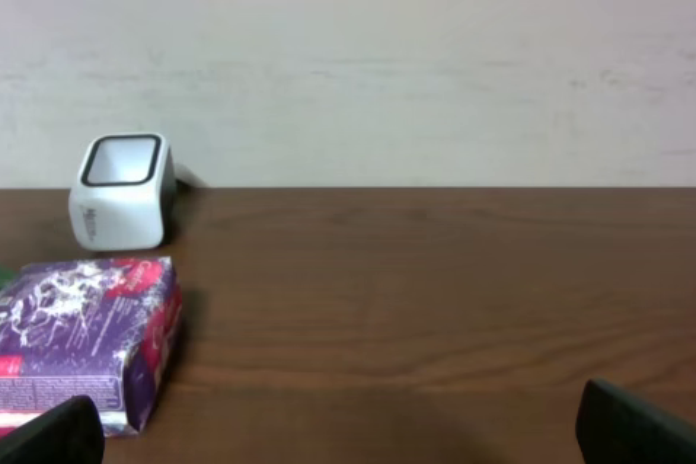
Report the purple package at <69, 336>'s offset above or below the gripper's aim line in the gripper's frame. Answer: Down: 0.087 m.
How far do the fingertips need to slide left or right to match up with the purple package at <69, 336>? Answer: Left: 0.156 m.
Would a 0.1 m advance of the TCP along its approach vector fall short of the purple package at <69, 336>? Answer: Yes.
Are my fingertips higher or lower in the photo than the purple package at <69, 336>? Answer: Lower.
